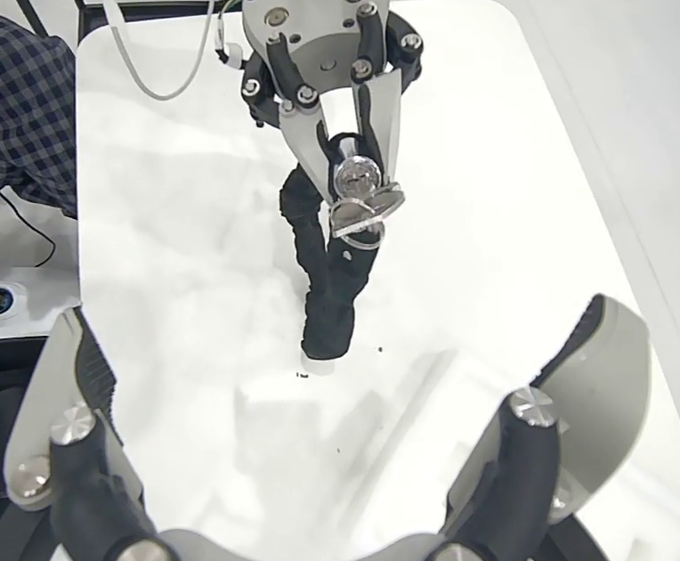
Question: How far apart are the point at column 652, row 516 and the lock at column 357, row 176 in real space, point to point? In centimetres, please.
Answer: 45.1cm

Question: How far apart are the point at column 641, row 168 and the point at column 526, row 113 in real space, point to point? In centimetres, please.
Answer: 108.6cm

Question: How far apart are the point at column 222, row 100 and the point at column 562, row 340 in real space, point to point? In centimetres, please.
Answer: 48.2cm

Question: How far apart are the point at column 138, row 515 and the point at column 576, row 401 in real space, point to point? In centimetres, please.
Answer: 8.1cm

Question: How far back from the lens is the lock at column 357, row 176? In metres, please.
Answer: 0.178m

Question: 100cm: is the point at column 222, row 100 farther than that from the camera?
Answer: nope

